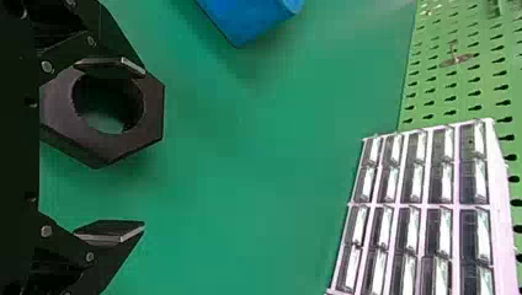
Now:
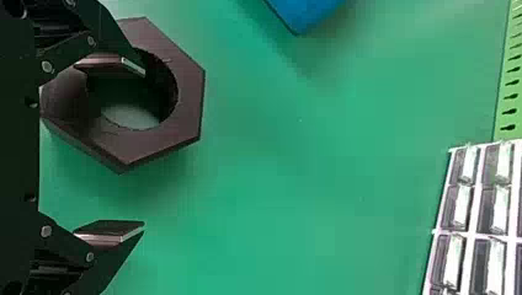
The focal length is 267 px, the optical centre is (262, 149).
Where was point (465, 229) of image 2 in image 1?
[369, 200]
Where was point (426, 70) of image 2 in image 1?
[345, 75]
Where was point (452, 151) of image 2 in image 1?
[364, 140]
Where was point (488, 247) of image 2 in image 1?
[382, 213]
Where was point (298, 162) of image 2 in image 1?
[240, 154]
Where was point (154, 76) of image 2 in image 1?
[121, 89]
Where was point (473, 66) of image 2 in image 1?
[383, 71]
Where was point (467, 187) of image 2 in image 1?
[372, 168]
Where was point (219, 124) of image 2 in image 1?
[175, 125]
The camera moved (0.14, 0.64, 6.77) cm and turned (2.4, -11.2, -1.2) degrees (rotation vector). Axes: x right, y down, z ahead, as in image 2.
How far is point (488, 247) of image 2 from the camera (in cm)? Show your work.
Same point in image 1: (382, 213)
Lens distortion: small
Corrected for the turn = (382, 213) rotated by (-2.4, 11.2, 1.2) degrees = (452, 237)
Shift in x = 452 − 488 = -36 px
Pixels from centre = 452 − 262 = 190 px
Depth = (focal length × move right − pixels from centre × move ahead) ÷ shift = (267 × 0.14 − 190 × 6.77) ÷ (-36) = (37.38 − 1286.3) ÷ (-36) = -1248.92 ÷ (-36) = 34.7 cm
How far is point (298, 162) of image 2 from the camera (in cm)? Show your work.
Same point in image 1: (240, 154)
Lens distortion: small
Corrected for the turn = (240, 154) rotated by (-2.4, 11.2, 1.2) degrees = (292, 165)
Shift in x = 292 − 298 = -6 px, too small to triangulate
Depth by eye ≈ 27.9 cm
